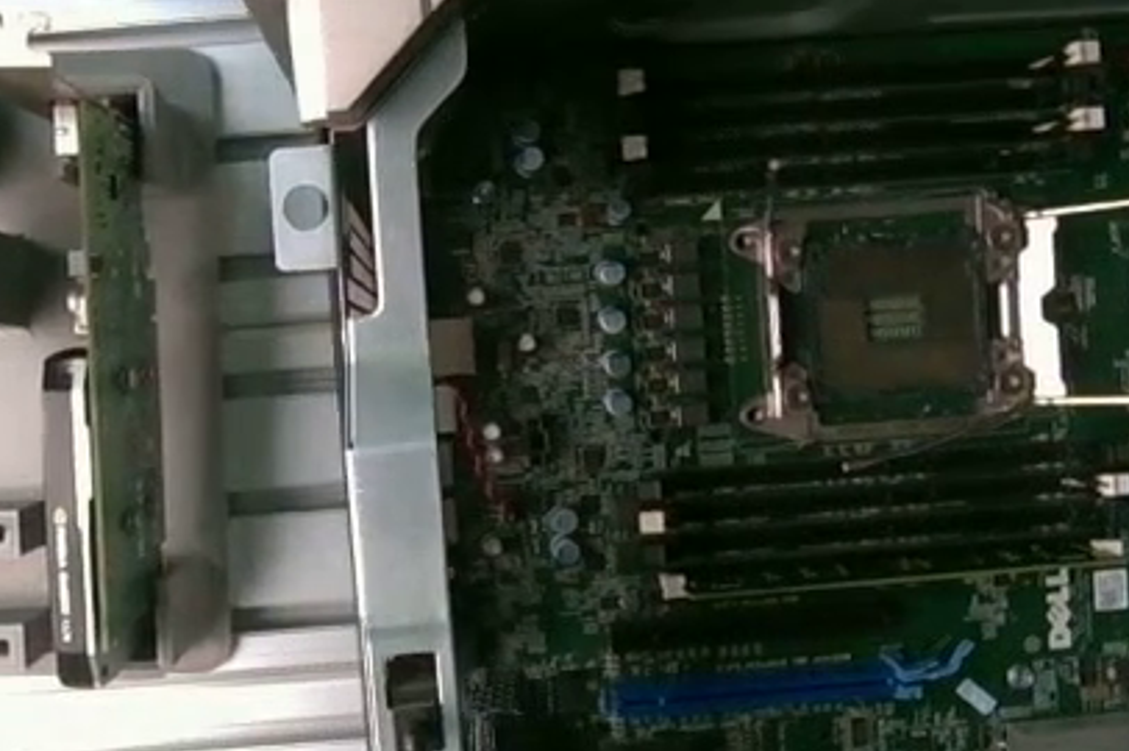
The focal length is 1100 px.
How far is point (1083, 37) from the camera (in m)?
0.341
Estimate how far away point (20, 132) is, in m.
0.363
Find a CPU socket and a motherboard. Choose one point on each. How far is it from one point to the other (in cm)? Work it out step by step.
CPU socket: at (891, 296), depth ≈ 35.2 cm
Motherboard: at (877, 368), depth ≈ 35.2 cm
Offset across the image ≈ 2.4 cm
Depth offset = 35.2 - 35.2 = 0.0 cm
Straight-line distance = √(offset across the image² + depth offset²) = √(2.4² + 0.0²) = 2.4 cm
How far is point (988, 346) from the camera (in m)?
0.352
